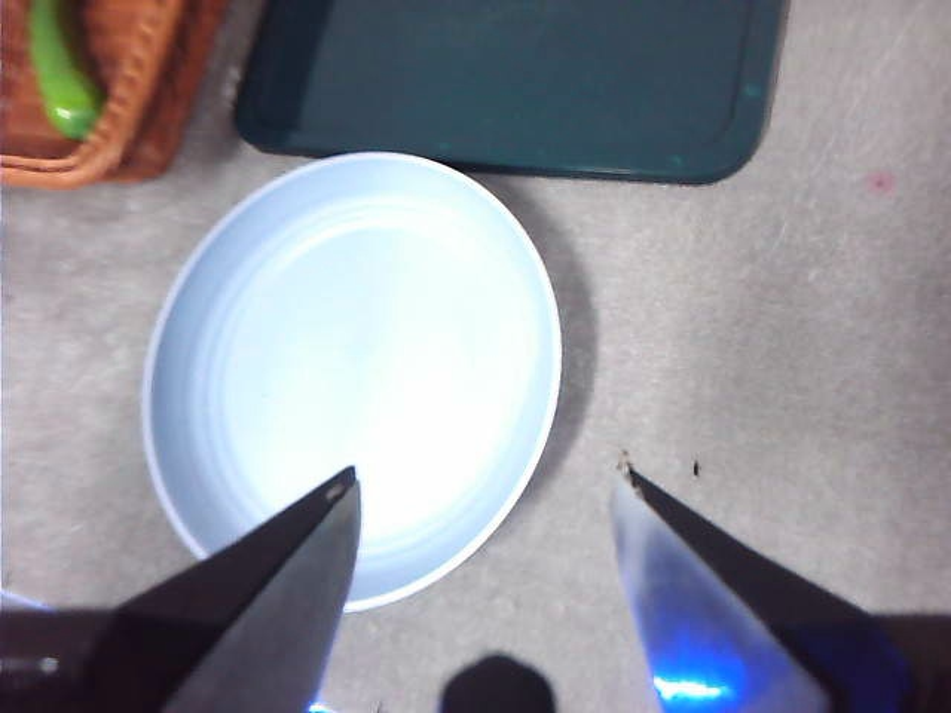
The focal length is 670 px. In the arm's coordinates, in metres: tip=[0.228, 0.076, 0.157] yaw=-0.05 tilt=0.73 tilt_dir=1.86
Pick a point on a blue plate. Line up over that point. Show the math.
Blue plate: at (358, 373)
Where the gripper would land: (587, 526)
Gap right in the picture: about -0.103 m
Gap up in the picture: about 0.070 m
Picture right, in the arm's axes = (cos(yaw), sin(yaw)) = (cos(-0.05), sin(-0.05)) = (0.999, -0.050)
Picture up, in the arm's axes = (-sin(yaw), cos(yaw)) = (0.050, 0.999)
Move = gap right * picture right + gap up * picture up = -0.103 * (0.999, -0.050) + 0.070 * (0.050, 0.999) = (-0.099, 0.075) m
Target = tip + move = (0.228, 0.076) + (-0.099, 0.075) = (0.129, 0.151) m
Distance to move = sqrt((-0.099)^2 + 0.075^2) = 0.124 m
Already lined up (within 0.02 m)? 0.124 >= 0.02, so no
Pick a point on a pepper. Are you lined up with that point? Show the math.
Pepper: at (60, 76)
Where the gripper would land: (587, 526)
Gap right in the picture: about -0.266 m
Gap up in the picture: about 0.234 m
Picture right, in the arm's axes = (cos(yaw), sin(yaw)) = (cos(-0.05), sin(-0.05)) = (0.999, -0.050)
Picture up, in the arm's axes = (-sin(yaw), cos(yaw)) = (0.050, 0.999)
Move = gap right * picture right + gap up * picture up = -0.266 * (0.999, -0.050) + 0.234 * (0.050, 0.999) = (-0.254, 0.247) m
Target = tip + move = (0.228, 0.076) + (-0.254, 0.247) = (-0.026, 0.323) m
Distance to move = sqrt((-0.254)^2 + 0.247^2) = 0.354 m
Lined up (within 0.02 m)? 0.354 >= 0.02, so no
